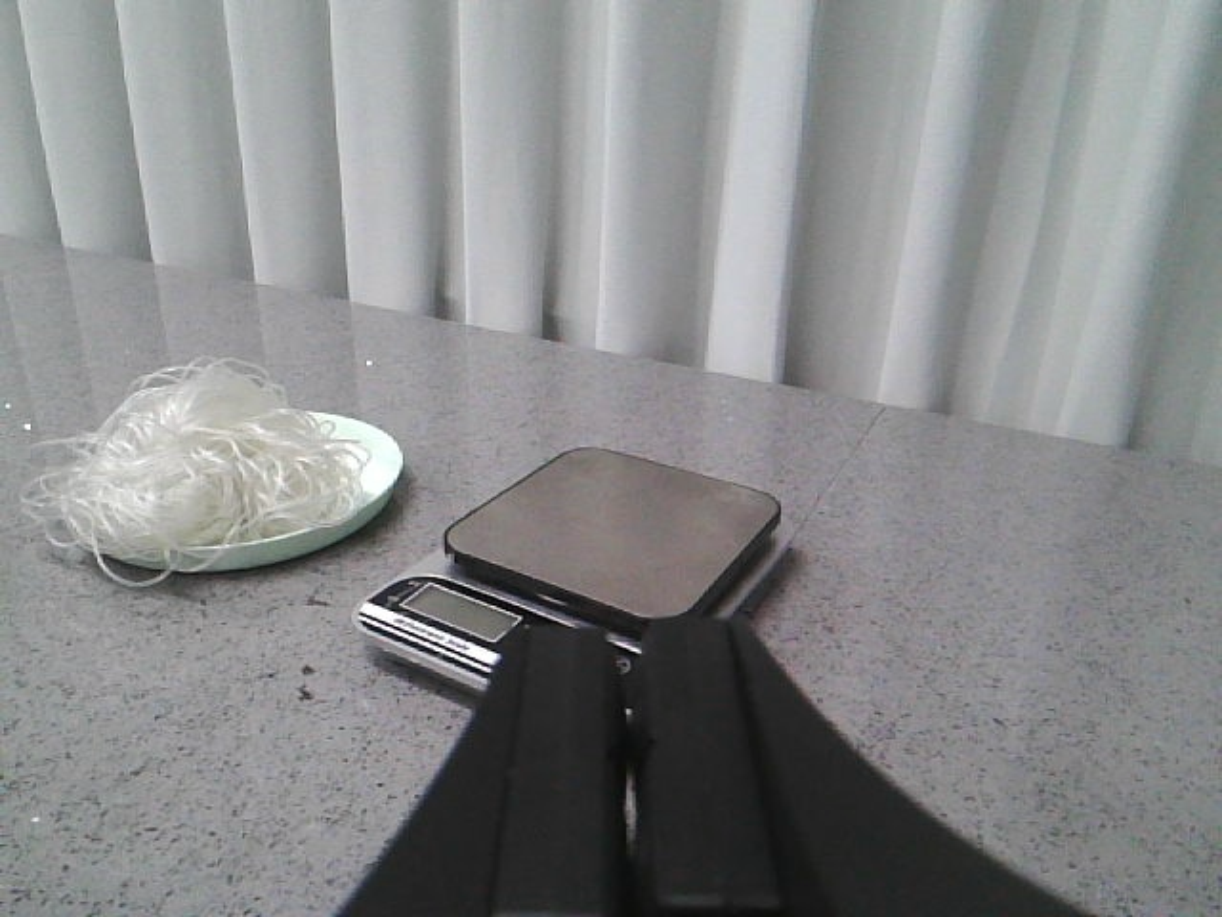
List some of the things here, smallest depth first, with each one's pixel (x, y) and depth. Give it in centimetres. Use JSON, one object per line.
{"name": "black digital kitchen scale", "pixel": [610, 541], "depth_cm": 45.9}
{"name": "white rice noodle bundle", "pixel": [203, 453], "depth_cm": 48.4}
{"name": "light green plate", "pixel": [384, 467], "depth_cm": 57.8}
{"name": "white curtain", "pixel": [990, 211], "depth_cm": 69.8}

